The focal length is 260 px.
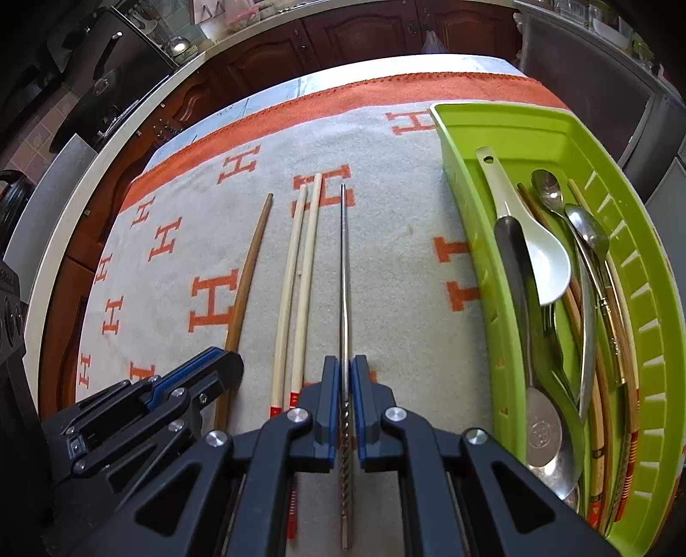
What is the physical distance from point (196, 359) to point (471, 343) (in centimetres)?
14.9

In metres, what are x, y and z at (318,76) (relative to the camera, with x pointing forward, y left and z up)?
(0.285, 0.037, 0.323)

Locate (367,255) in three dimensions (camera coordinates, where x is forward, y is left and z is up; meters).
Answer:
(0.150, -0.014, 0.023)

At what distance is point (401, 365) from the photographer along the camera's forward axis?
124 millimetres

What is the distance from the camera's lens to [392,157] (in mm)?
175

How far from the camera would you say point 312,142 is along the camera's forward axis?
8.11 inches

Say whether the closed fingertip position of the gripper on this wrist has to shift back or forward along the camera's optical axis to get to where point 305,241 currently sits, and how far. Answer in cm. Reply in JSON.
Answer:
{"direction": "forward", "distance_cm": 3.4}

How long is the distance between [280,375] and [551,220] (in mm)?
191

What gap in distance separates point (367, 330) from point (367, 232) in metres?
0.06

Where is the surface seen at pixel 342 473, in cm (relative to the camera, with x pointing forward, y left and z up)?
(10.8, 0.1, -8.8)

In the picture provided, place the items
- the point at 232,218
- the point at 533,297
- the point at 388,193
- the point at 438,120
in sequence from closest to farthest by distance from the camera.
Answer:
the point at 533,297 → the point at 438,120 → the point at 388,193 → the point at 232,218

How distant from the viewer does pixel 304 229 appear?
171 mm

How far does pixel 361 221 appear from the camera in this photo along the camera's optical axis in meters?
0.16

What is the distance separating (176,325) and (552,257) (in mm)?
247

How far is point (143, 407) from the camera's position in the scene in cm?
9.9

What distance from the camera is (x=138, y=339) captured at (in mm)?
184

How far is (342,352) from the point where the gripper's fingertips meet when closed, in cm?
0.8

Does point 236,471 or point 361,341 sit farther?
point 361,341

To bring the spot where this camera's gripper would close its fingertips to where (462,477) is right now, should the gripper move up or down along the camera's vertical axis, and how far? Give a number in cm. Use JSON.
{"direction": "down", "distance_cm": 1.7}

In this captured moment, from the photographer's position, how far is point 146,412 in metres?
0.10

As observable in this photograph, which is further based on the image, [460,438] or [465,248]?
[465,248]

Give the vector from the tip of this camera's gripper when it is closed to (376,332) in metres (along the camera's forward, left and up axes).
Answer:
(0.004, -0.016, 0.017)

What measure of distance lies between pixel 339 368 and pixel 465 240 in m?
0.10

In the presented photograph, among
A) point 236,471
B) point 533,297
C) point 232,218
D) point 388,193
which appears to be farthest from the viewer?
point 232,218

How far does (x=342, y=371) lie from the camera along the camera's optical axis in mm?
122

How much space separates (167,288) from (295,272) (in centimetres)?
12.8

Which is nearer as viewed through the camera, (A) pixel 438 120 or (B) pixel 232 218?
(A) pixel 438 120
